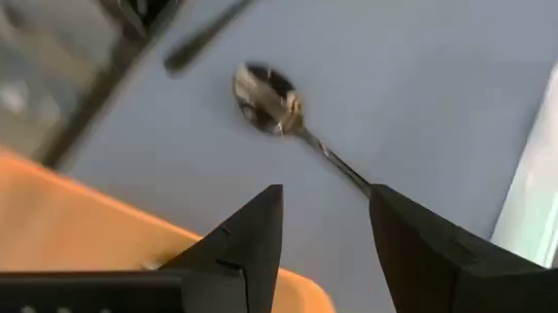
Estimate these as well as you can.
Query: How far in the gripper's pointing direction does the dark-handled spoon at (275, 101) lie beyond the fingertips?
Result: About 0.129 meters along the axis.
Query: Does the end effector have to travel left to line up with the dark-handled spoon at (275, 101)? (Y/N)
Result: Y
